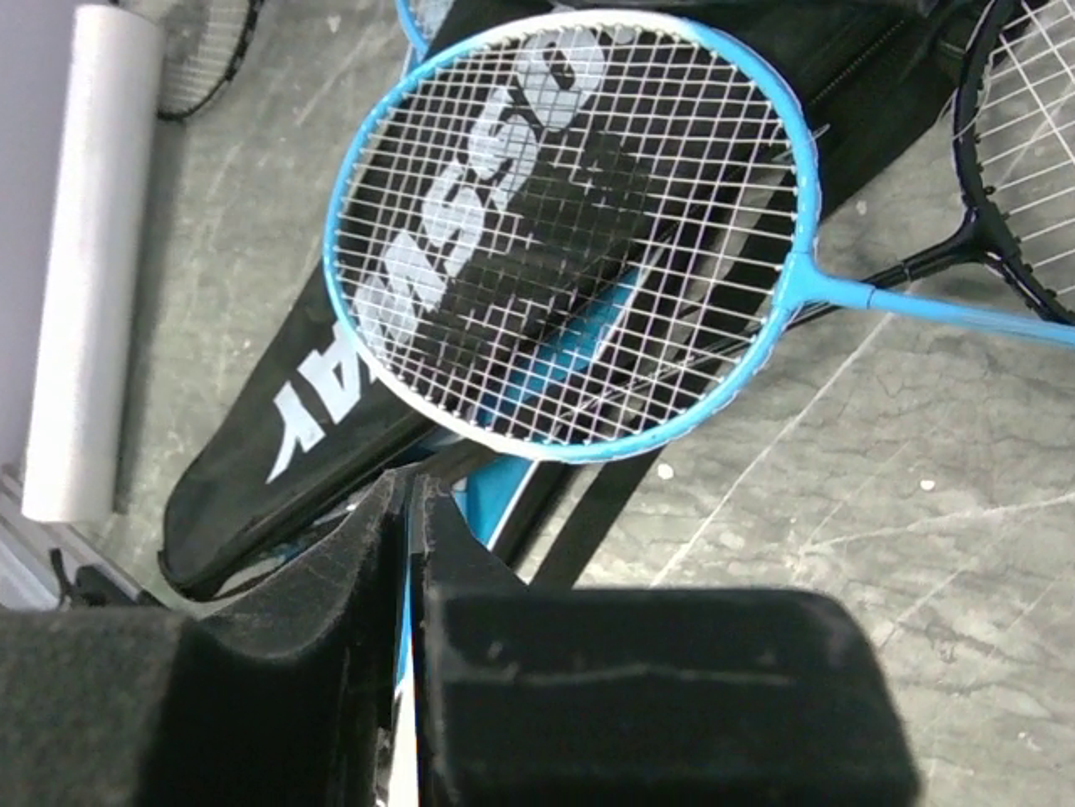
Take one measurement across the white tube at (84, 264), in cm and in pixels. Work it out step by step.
True size ~ 6.7 cm
Endpoints: (49, 261), (134, 270)
Apparent size = sqrt((134 - 49)**2 + (270 - 261)**2) = 85 px
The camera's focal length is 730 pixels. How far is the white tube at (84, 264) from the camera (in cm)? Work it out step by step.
Distance = focal length * true size / apparent size = 730 * 6.7 / 85 = 57.5 cm
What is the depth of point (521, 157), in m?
0.346
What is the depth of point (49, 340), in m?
0.587
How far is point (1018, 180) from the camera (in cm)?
24.7
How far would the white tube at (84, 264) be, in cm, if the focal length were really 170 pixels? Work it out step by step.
Distance = focal length * true size / apparent size = 170 * 6.7 / 85 = 13.4 cm
